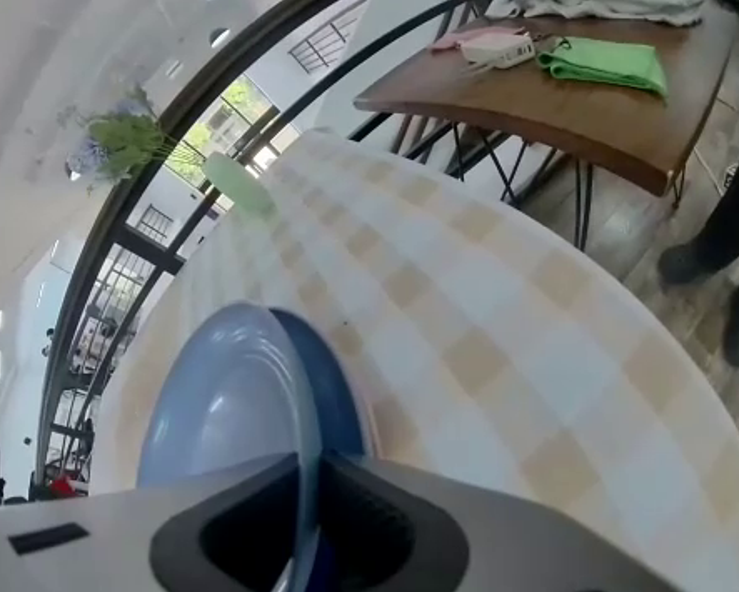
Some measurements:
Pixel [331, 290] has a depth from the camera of 0.227 metres.
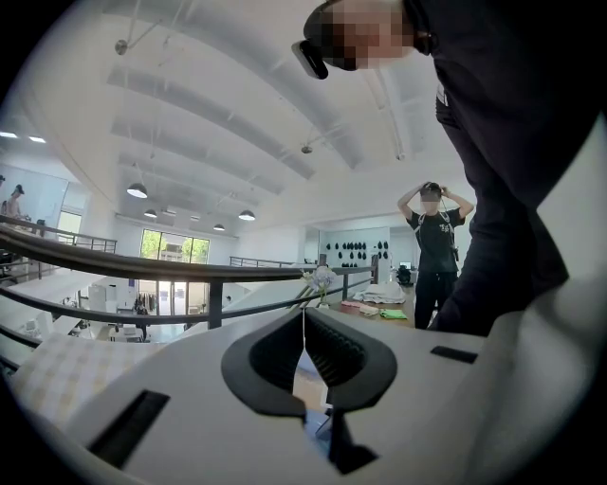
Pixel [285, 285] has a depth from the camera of 2.849 metres.
